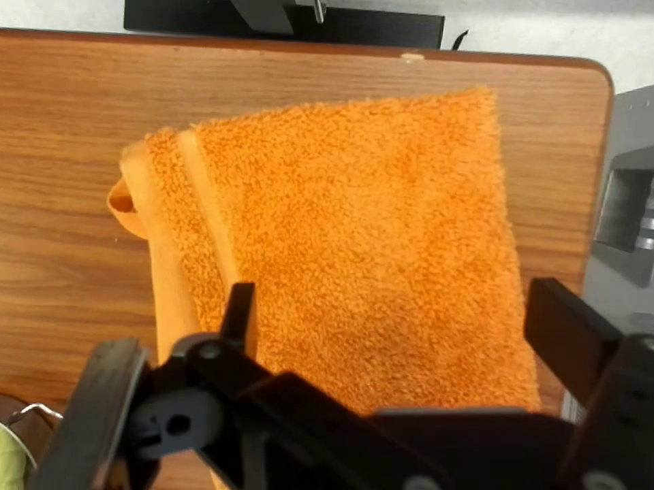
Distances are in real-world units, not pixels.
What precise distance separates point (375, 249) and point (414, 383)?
7.2cm

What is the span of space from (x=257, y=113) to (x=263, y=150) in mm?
22

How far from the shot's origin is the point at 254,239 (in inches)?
10.01

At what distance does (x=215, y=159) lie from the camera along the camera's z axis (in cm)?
25.1

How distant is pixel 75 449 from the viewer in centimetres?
8.3

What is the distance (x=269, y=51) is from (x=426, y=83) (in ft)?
0.273

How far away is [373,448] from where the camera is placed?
0.252ft

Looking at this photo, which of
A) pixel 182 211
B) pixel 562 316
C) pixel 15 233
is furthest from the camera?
pixel 15 233

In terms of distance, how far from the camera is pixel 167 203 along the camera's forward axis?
0.247m

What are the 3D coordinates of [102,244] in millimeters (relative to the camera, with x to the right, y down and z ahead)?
(-129, 0, 282)

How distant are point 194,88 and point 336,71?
3.02 inches

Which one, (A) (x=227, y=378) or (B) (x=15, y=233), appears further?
(B) (x=15, y=233)

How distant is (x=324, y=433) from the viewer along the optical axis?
3.24 inches

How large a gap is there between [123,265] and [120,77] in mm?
104

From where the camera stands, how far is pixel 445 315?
0.848 ft

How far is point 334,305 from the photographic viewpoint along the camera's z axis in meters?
0.258

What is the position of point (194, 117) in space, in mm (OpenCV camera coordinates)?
(-72, -69, 268)

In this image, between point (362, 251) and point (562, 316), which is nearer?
point (562, 316)

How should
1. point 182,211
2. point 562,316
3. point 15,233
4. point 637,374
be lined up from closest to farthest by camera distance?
1. point 637,374
2. point 562,316
3. point 182,211
4. point 15,233

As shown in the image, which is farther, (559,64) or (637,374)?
(559,64)

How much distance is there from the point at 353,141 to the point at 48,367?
225 mm

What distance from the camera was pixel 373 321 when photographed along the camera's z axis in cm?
25.9

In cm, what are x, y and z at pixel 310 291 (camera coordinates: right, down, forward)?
(-0.8, 2.4, 25.8)
